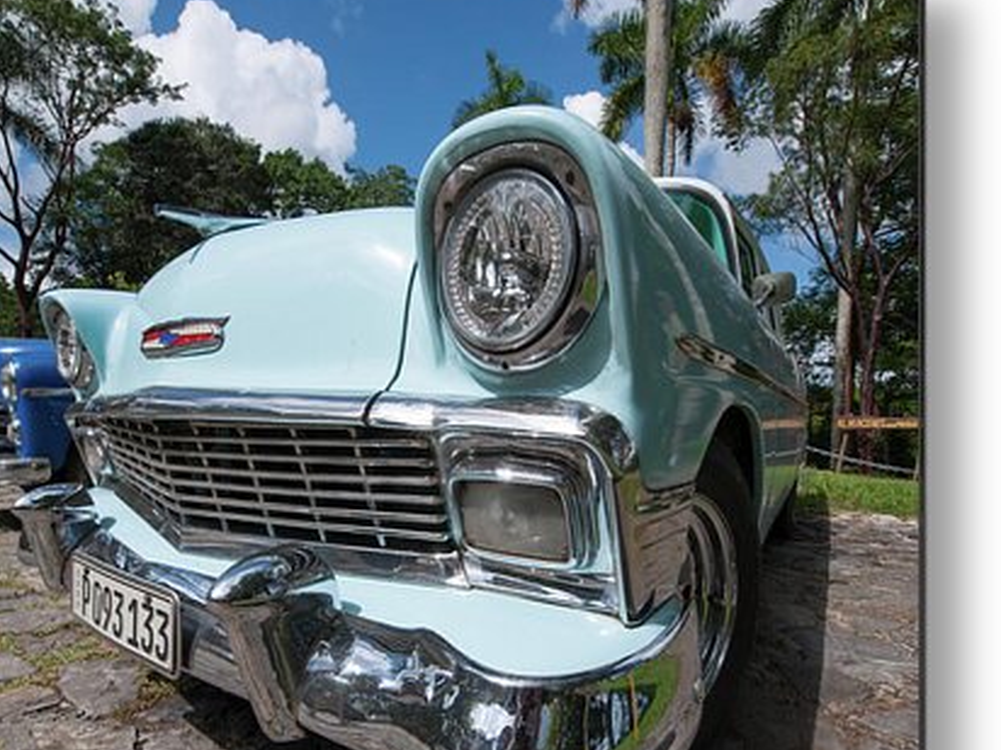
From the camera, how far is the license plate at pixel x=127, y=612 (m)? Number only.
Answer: 1.68
